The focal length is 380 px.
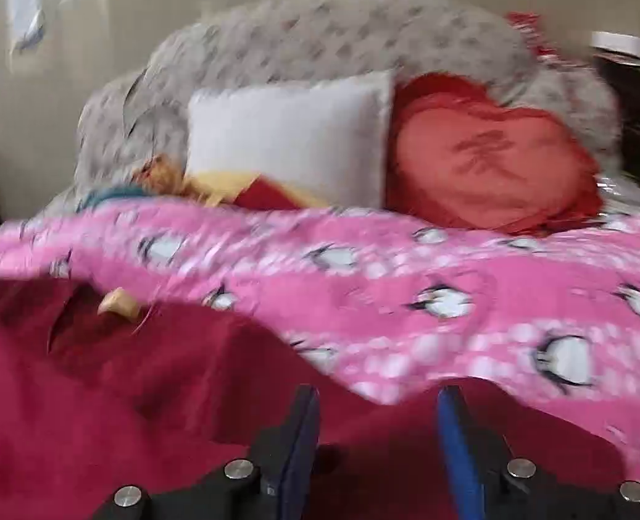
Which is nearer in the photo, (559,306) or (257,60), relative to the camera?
(559,306)

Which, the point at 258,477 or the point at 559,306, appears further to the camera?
the point at 559,306

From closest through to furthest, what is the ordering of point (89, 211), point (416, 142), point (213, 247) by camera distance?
point (213, 247), point (89, 211), point (416, 142)

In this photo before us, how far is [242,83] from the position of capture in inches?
28.94

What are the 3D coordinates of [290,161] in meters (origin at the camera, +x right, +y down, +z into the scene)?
(-0.053, -0.168, 0.638)

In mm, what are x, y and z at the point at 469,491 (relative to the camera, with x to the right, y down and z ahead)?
(32, 51, 67)

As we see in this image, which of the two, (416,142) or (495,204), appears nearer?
(495,204)

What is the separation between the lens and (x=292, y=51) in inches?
27.88

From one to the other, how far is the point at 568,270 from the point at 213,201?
521 mm

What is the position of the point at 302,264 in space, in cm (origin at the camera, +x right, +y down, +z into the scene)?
(-1.6, 0.4, 35.1)

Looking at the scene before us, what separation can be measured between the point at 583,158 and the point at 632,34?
0.72 metres

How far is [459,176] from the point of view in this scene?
60.7 cm

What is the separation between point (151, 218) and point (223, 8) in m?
0.77

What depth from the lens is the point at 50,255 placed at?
0.35m

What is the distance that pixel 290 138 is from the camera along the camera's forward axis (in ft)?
2.12

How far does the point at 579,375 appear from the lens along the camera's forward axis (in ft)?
0.69

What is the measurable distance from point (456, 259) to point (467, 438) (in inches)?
10.16

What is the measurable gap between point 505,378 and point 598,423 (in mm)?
76

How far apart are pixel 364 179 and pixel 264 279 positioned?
0.38 metres

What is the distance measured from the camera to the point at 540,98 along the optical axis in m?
0.67

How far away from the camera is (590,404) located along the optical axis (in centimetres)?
19.5

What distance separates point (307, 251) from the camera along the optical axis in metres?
0.38

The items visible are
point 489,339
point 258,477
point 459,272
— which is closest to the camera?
point 258,477
